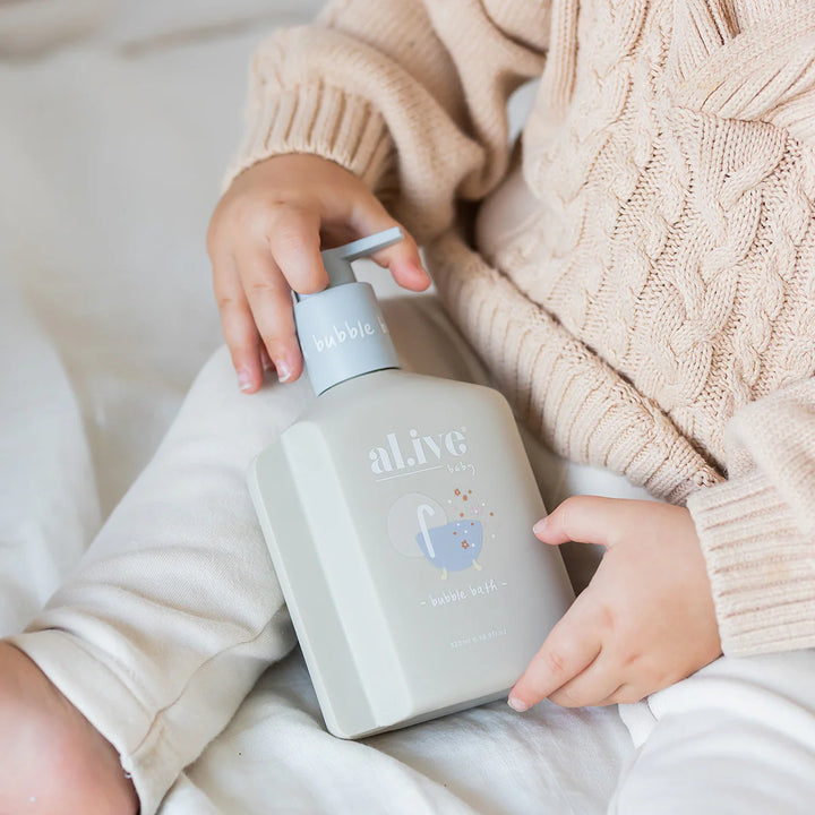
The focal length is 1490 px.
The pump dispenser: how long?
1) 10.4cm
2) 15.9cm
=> 2
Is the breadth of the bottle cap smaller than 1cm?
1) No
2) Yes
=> 1
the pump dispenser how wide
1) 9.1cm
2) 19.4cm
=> 1
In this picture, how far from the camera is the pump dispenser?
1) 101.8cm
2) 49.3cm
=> 2
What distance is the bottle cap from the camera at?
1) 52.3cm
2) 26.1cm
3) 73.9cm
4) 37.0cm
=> 1
